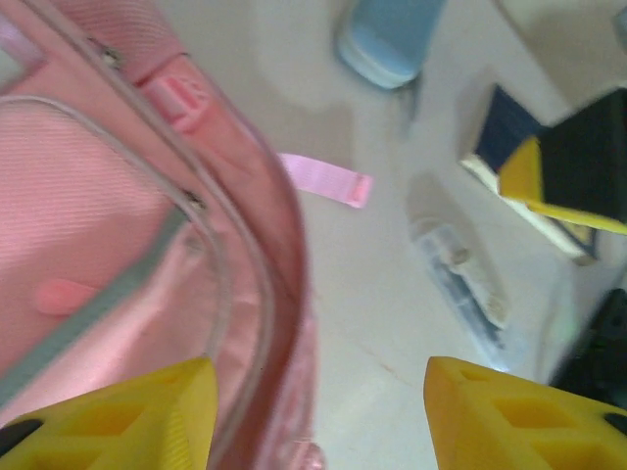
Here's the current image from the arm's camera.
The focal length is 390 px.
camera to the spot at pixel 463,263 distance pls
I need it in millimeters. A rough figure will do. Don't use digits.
three hundred nineteen millimetres
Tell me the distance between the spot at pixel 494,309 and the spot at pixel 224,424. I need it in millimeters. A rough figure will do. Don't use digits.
two hundred forty-four millimetres
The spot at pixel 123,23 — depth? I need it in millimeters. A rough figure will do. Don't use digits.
two hundred fifteen millimetres
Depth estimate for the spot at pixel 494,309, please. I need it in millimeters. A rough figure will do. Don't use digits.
three hundred eighteen millimetres
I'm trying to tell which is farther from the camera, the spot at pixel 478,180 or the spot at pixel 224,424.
the spot at pixel 478,180
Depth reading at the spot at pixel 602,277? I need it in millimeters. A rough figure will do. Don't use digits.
four hundred twenty millimetres
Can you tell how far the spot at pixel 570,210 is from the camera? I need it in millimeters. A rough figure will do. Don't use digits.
one hundred seventy-five millimetres
